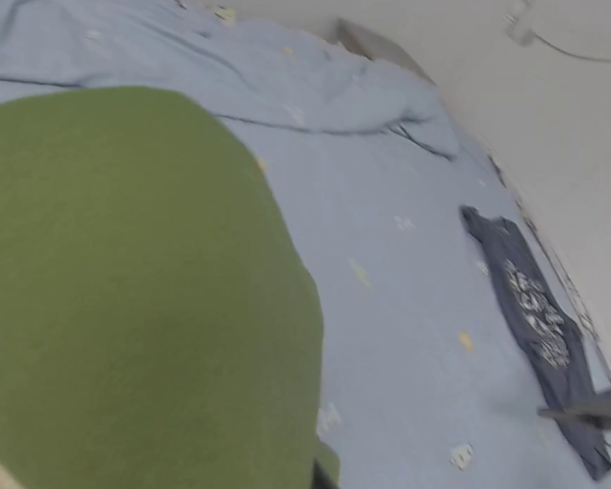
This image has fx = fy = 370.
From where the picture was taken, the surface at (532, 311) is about 767 mm away.
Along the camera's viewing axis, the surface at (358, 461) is 362 mm out.
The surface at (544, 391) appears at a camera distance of 618 mm.
